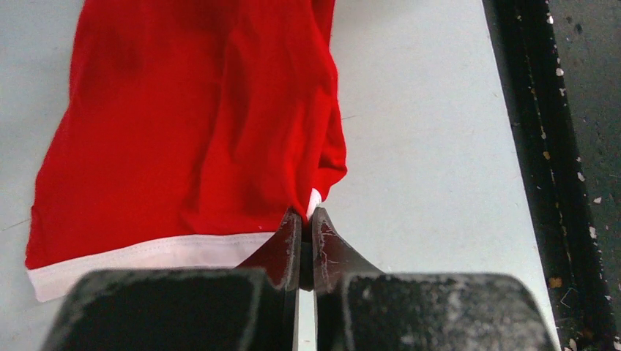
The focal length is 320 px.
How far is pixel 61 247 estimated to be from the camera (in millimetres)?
191

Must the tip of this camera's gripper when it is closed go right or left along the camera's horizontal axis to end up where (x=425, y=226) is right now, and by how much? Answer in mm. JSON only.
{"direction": "right", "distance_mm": 74}

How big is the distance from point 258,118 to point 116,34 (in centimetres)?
10.1

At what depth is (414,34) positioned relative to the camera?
0.20m

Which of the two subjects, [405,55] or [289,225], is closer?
[289,225]

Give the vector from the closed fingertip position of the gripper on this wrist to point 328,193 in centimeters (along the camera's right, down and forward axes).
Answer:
(1.1, -0.9, 4.1)

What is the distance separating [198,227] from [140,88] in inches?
3.55

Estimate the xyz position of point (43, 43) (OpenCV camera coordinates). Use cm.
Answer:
(-16.9, -8.3, 19.6)

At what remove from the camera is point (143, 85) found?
7.39 inches

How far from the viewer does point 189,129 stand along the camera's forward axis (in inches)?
7.50

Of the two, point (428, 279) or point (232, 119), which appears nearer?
point (428, 279)

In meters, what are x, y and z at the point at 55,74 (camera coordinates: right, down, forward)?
(-0.163, -0.064, 0.197)

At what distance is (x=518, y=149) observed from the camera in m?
0.20

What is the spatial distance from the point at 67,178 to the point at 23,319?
0.332ft

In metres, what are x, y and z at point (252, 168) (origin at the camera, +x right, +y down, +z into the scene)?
(-0.035, -0.004, 0.182)

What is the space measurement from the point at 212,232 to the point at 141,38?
0.12 m

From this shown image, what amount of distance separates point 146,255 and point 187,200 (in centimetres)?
4.2

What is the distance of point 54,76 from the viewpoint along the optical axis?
19.7 cm

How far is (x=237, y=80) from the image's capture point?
0.598 feet

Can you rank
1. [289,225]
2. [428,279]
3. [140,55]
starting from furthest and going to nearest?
[140,55]
[289,225]
[428,279]

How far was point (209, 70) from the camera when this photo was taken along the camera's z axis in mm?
190

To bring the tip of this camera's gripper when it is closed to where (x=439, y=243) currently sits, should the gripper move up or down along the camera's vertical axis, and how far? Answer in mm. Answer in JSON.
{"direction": "down", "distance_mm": 24}

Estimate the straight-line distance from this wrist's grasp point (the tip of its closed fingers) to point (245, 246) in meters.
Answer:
0.06

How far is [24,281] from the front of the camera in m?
0.20

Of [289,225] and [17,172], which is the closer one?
[289,225]

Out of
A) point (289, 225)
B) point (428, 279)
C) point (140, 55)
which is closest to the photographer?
point (428, 279)

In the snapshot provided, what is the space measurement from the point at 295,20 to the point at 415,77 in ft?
0.27
